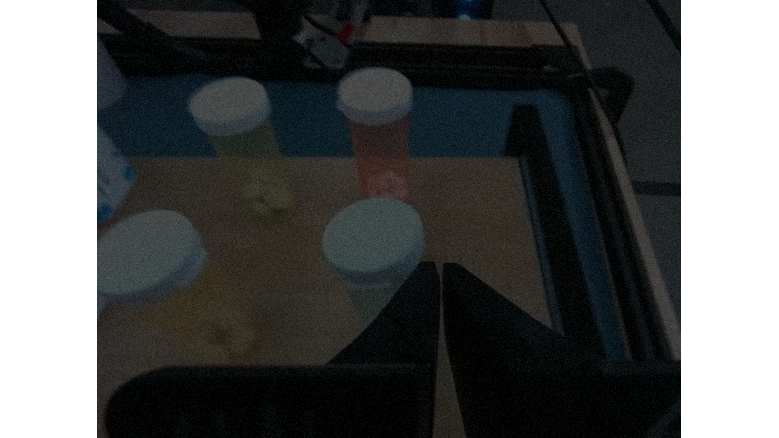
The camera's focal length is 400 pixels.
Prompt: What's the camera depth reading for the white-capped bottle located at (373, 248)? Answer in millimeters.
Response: approx. 102 mm

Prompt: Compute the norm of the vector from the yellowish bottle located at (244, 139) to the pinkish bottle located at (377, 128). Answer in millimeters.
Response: approx. 49 mm

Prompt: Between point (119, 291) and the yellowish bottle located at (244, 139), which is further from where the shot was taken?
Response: the yellowish bottle located at (244, 139)

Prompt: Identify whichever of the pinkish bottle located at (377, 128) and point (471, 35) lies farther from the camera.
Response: point (471, 35)

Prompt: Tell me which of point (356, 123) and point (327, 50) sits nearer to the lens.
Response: point (356, 123)

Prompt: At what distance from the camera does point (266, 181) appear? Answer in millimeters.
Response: approx. 173 mm

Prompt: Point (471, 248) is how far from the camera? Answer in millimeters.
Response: approx. 171 mm

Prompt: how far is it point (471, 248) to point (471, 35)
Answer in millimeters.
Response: approx. 505 mm

